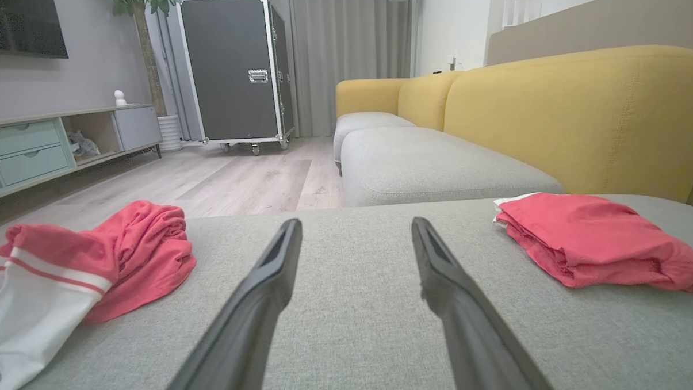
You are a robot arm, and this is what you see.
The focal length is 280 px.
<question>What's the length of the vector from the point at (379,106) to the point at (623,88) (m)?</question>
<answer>2.32</answer>
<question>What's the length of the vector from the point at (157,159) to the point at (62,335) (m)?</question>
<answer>2.90</answer>
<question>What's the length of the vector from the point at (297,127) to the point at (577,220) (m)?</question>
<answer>3.62</answer>
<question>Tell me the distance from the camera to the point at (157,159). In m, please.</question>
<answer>2.64</answer>
